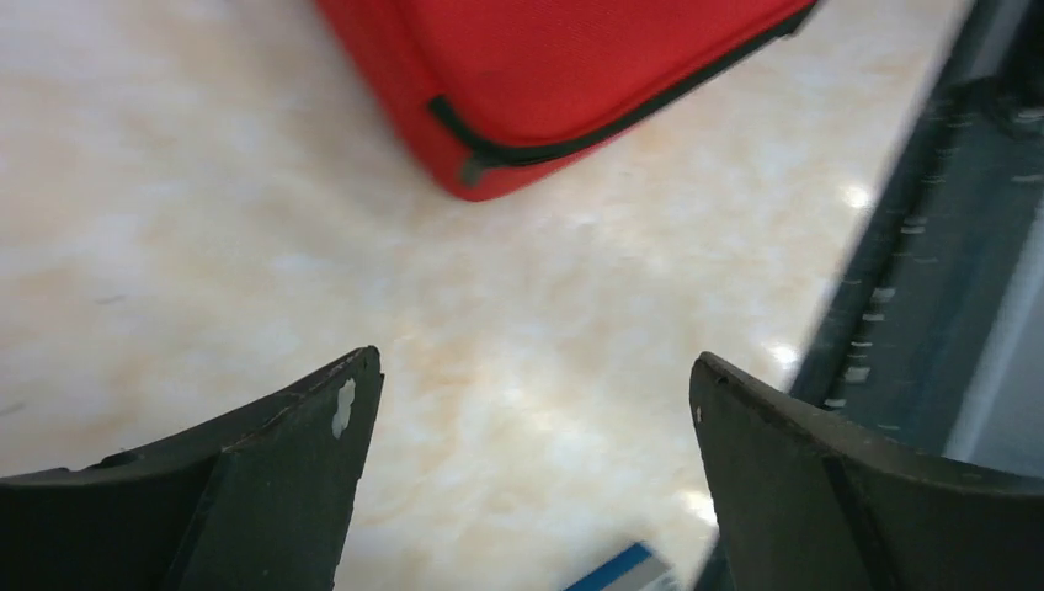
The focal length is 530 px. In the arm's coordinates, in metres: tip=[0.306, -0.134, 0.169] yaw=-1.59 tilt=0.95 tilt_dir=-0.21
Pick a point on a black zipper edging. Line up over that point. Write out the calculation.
Black zipper edging: at (494, 154)
Going straight down, the gripper lands at: (458, 344)
Offset right in the image: about 0.002 m
Offset up in the image: about 0.082 m
Image right, in the arm's axes = (cos(yaw), sin(yaw)) = (cos(-1.59), sin(-1.59)) = (-0.019, -1.000)
Image up, in the arm's axes = (-sin(yaw), cos(yaw)) = (1.000, -0.019)
Move = offset right * image right + offset up * image up = 0.002 * (-0.019, -1.000) + 0.082 * (1.000, -0.019) = (0.082, -0.004) m
New position = tip + move = (0.306, -0.134) + (0.082, -0.004) = (0.388, -0.138) m
Distance to move = sqrt(0.082^2 + (-0.004)^2) = 0.082 m
Already lined up (within 0.02 m)? 0.082 >= 0.02, so no
